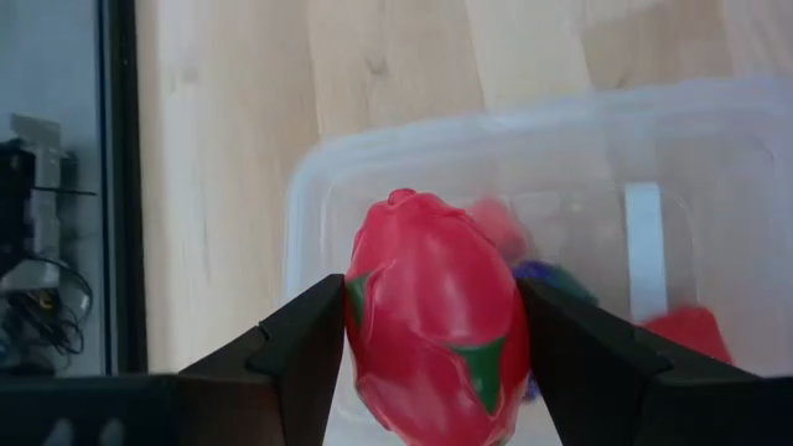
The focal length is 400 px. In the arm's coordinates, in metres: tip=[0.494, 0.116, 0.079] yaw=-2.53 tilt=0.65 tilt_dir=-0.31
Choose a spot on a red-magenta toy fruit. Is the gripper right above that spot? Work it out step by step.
Red-magenta toy fruit: pixel (433, 323)
Where the gripper would land: (436, 296)
Offset right in the image ≈ 0.007 m
Offset up in the image ≈ -0.005 m
Image right, in the arm's axes = (cos(yaw), sin(yaw)) = (cos(-2.53), sin(-2.53)) = (-0.819, -0.574)
Image up, in the arm's axes = (-sin(yaw), cos(yaw)) = (0.574, -0.819)
Move = offset right · image right + offset up · image up = 0.007 · (-0.819, -0.574) + (-0.005) · (0.574, -0.819) = (-0.009, 0.000) m
New position = tip + move = (0.494, 0.116) + (-0.009, 0.000) = (0.485, 0.116) m
Length of the move = √((-0.009)² + 0.000²) = 0.009 m
Lined up (within 0.02 m)? 0.009 < 0.02, so yes
